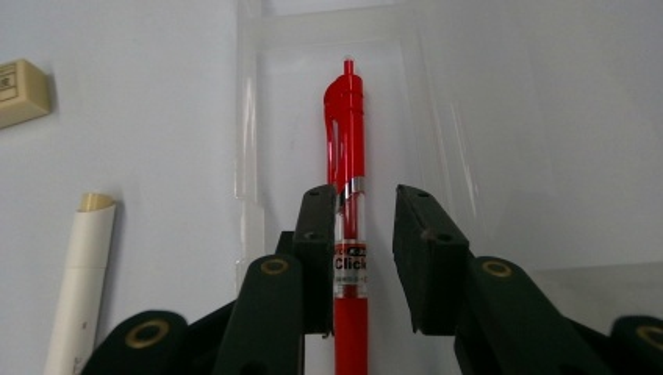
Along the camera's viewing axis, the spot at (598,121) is 13.7 centimeters out.
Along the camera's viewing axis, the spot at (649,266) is 12.1 centimeters out.
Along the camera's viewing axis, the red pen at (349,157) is 12.8 centimeters out.
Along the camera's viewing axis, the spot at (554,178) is 13.2 centimeters out.
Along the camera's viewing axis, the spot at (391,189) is 13.4 centimeters out.
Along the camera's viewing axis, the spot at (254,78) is 15.1 centimeters out.
